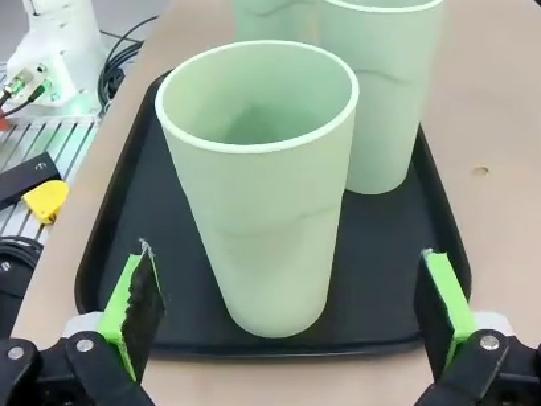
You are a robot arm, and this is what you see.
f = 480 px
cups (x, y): 261,185
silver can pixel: Can't see any silver can.
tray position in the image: 119,240
